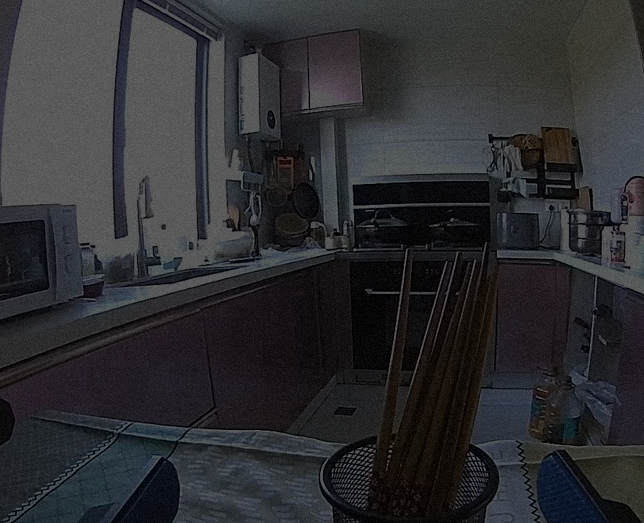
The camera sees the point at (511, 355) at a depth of two hundred twenty-six centimetres.
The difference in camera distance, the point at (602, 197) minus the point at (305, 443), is one hundred seventy-three centimetres.
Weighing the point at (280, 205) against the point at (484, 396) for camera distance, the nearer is the point at (484, 396).
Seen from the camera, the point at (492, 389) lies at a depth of two hundred twenty-eight centimetres.
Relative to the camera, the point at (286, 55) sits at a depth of two hundred seventy-seven centimetres.
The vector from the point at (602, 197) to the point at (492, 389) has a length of one hundred twenty-eight centimetres.
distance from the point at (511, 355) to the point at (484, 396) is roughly twenty-eight centimetres
